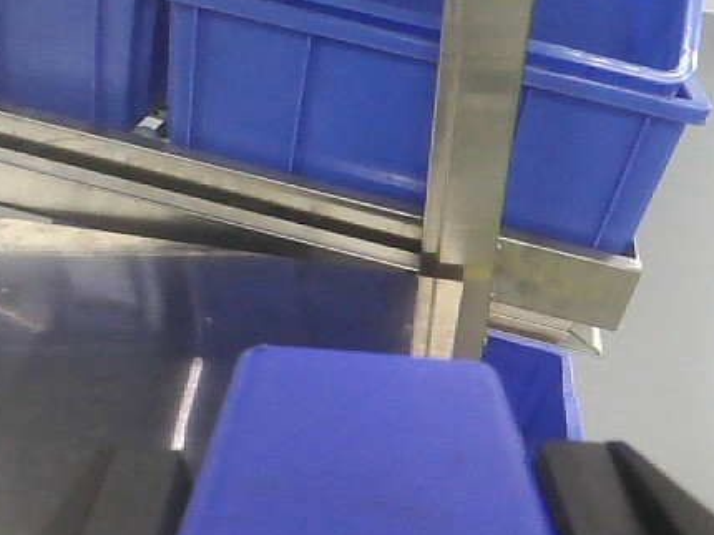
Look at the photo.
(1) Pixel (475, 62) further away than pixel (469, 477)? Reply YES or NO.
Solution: YES
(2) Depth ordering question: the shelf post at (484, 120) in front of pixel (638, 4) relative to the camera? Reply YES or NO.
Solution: YES
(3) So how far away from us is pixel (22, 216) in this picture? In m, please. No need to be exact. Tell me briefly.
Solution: Pixel (22, 216) is at a depth of 0.77 metres.
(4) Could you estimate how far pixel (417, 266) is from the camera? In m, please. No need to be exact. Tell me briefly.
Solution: The depth of pixel (417, 266) is 0.72 metres.
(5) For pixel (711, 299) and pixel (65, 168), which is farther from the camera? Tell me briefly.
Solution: Seen from the camera, of pixel (711, 299) and pixel (65, 168) the further one is pixel (711, 299).
